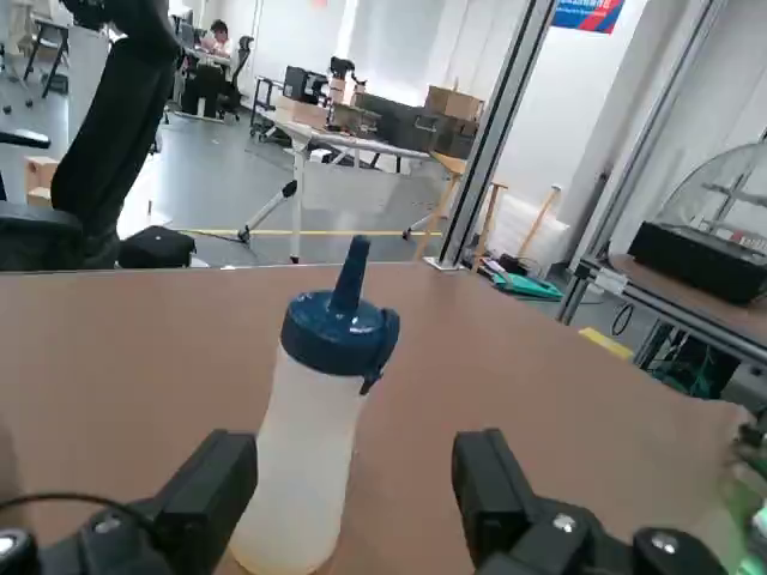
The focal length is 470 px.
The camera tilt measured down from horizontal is 21 deg.
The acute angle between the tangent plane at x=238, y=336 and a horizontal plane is 0 deg.
